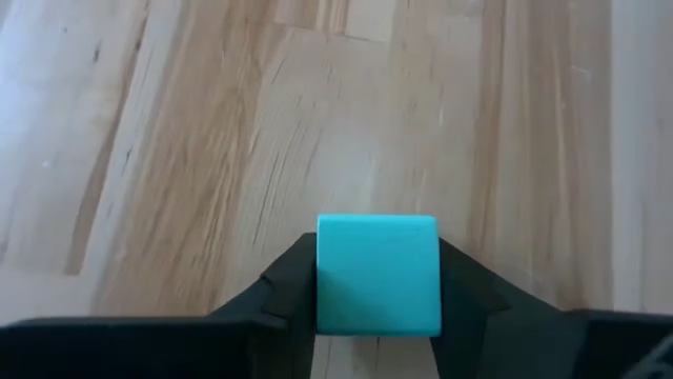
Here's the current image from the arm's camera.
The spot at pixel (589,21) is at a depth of 132 mm.
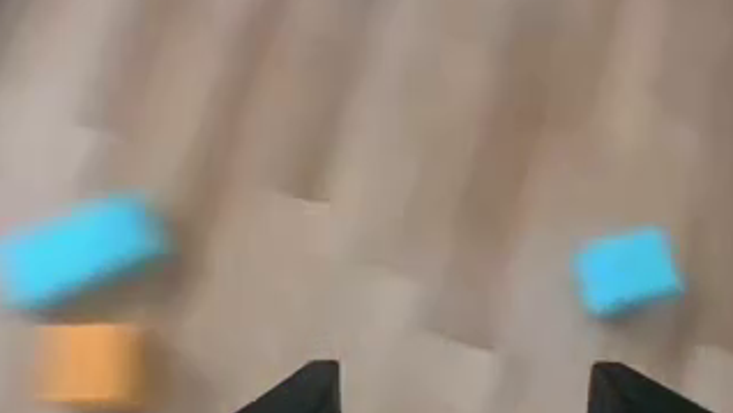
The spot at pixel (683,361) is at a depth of 323 mm.
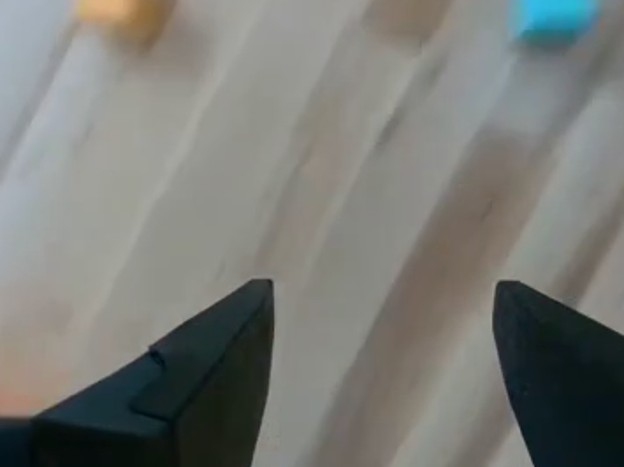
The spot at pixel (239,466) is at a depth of 86 mm.
